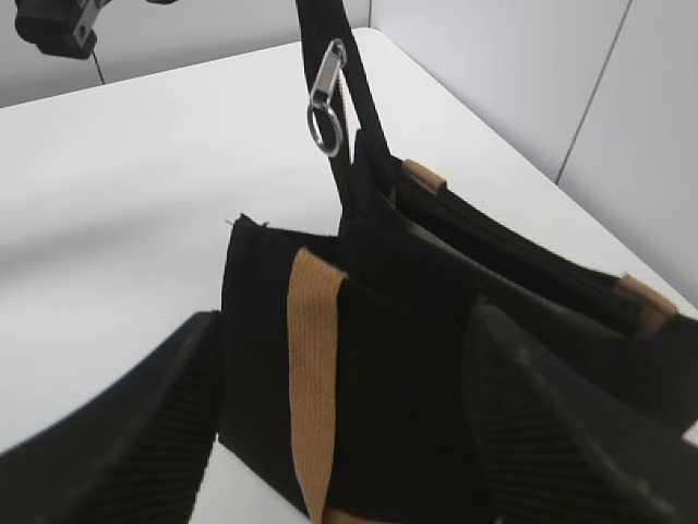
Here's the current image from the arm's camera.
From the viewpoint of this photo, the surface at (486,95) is 653 mm away.
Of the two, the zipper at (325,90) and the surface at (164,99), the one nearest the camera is the zipper at (325,90).
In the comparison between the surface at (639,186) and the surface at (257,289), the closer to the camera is the surface at (257,289).
